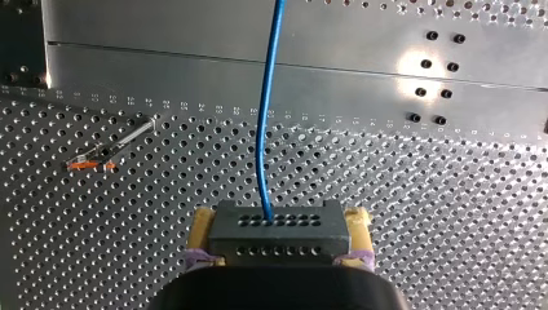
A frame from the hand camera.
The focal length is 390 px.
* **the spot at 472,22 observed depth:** 42 centimeters
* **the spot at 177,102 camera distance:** 44 centimeters
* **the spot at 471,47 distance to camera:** 43 centimeters
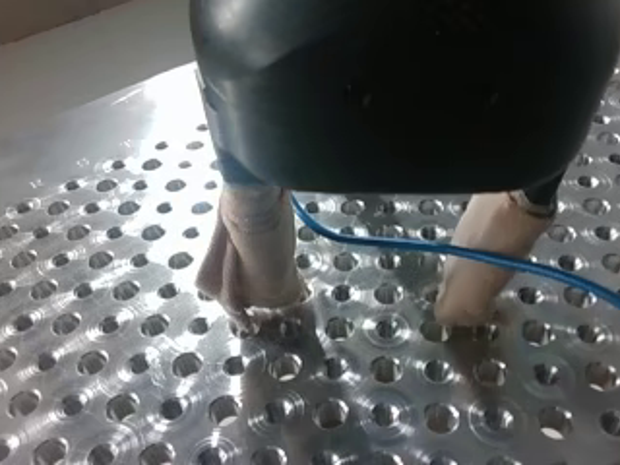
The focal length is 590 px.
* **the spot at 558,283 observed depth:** 18 centimeters
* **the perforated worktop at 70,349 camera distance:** 18 centimeters
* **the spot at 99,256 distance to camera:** 21 centimeters
